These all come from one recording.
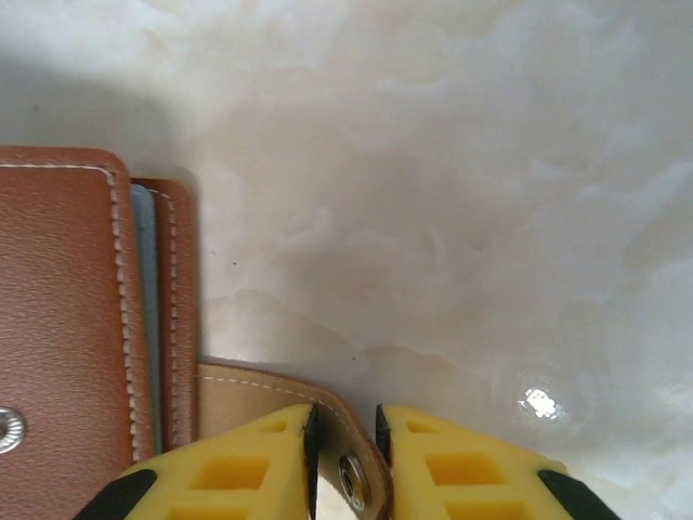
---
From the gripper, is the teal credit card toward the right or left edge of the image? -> Left
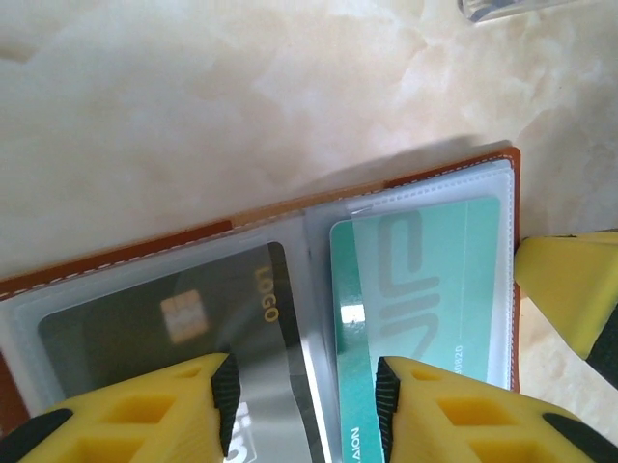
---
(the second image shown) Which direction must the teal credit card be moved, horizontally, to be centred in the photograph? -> Left
